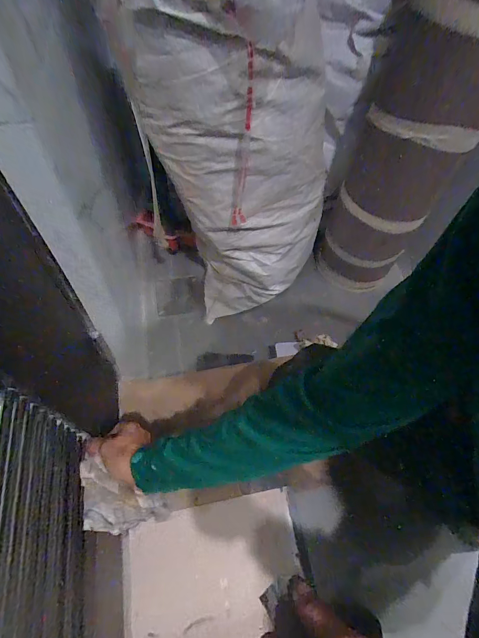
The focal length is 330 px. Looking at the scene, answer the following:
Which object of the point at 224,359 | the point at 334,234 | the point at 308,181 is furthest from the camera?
the point at 334,234

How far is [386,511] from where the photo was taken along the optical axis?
2.001 ft

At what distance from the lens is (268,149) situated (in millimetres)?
573

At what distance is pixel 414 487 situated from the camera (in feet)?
2.022

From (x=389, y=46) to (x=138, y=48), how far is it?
0.508 metres

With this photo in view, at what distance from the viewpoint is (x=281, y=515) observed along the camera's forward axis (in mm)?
616

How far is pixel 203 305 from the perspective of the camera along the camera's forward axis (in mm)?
881

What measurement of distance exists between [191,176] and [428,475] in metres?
0.713

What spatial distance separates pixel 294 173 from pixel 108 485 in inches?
24.19

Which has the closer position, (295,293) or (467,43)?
(467,43)

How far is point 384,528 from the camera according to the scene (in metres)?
0.599

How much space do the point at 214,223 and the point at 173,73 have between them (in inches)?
10.25

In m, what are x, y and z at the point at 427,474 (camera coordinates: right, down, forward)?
(0.369, 0.304, 0.619)

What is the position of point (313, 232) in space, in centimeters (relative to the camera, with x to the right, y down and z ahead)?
(18.5, -21.2, 81.5)

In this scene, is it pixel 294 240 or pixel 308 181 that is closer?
pixel 308 181

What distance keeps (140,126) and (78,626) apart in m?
0.706

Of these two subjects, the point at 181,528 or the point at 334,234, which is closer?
the point at 181,528

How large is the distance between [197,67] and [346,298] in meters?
0.643

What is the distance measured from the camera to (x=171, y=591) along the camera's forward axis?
1.813 feet

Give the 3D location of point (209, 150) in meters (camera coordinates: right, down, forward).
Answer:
(-0.047, -0.269, 0.541)

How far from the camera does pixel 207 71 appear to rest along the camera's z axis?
44.1 centimetres

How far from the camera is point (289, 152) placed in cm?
59.9

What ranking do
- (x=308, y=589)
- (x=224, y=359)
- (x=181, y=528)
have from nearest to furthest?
1. (x=308, y=589)
2. (x=181, y=528)
3. (x=224, y=359)
